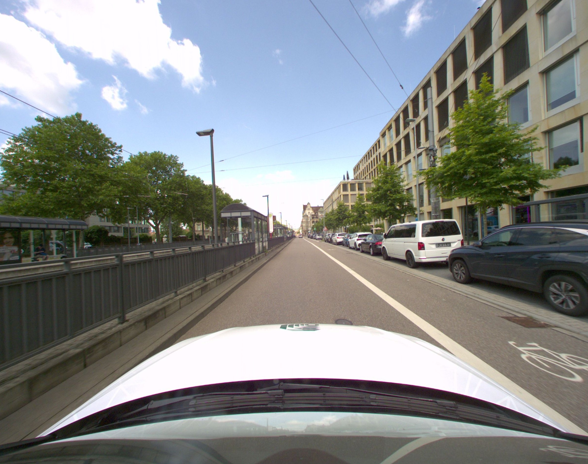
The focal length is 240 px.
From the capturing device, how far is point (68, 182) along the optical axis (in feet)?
99.1

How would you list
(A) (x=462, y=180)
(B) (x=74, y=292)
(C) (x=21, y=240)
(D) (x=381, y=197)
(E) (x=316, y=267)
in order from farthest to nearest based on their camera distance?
1. (D) (x=381, y=197)
2. (C) (x=21, y=240)
3. (A) (x=462, y=180)
4. (E) (x=316, y=267)
5. (B) (x=74, y=292)

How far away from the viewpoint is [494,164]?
42.6 feet

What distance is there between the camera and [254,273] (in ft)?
30.7

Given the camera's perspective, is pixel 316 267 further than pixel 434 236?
Yes

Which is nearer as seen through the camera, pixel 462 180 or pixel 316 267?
pixel 316 267

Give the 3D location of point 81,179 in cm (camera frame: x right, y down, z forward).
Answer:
(-2260, -555, 2562)

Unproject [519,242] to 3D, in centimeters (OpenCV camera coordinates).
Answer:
(495, 22, 516)

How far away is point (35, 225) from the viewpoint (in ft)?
47.1

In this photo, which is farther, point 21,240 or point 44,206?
point 44,206

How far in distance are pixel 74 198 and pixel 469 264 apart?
3510 centimetres

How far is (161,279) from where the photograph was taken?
4.33 meters

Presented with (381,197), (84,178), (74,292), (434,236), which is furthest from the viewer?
(84,178)

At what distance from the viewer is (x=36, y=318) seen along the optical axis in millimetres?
2270

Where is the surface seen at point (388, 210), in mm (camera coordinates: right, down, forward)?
(8910, -1982, 22252)

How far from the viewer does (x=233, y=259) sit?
28.9 ft

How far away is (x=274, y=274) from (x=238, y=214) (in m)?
5.24

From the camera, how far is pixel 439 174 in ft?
41.3

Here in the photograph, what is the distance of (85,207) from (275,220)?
2187 cm

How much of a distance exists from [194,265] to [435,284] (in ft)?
22.1

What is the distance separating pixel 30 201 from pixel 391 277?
33.4 m

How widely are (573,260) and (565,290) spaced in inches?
22.2

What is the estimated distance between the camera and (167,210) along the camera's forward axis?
136 feet
